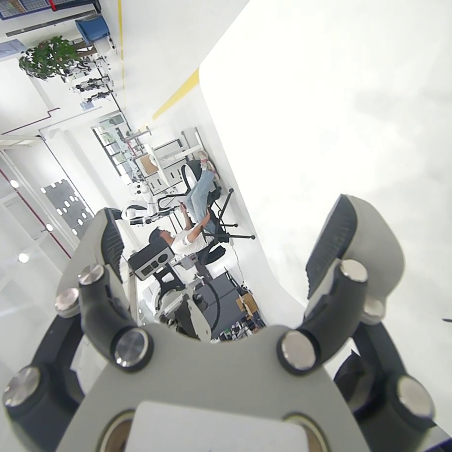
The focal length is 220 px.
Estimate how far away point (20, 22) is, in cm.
359.0
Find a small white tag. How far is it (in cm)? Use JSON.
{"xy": [169, 436], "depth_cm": 4.5}
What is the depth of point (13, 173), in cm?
531.2
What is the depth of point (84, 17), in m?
3.967
